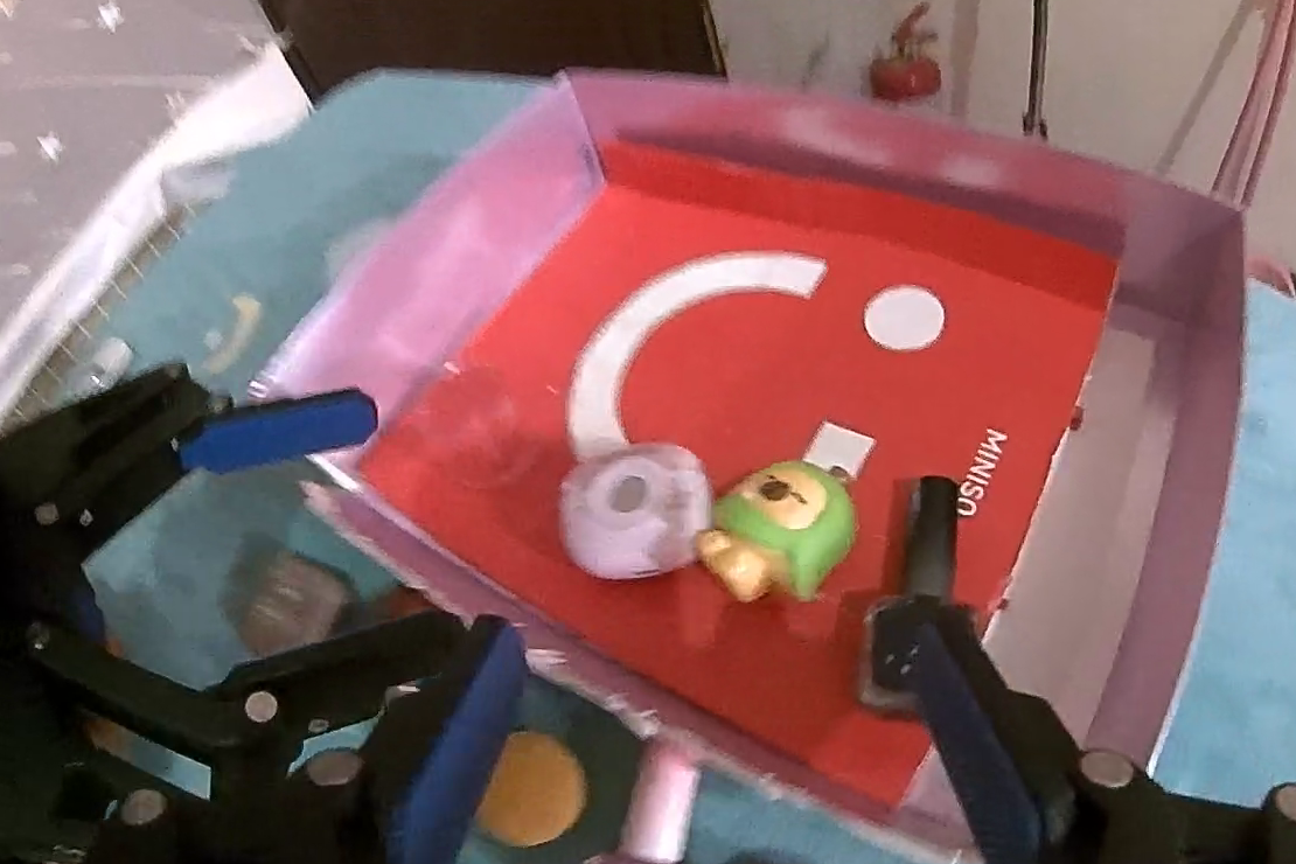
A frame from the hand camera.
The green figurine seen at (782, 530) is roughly 0.05 metres across.
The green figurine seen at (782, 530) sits 0.20 metres from the camera.
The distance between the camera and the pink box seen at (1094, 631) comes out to 0.20 metres.
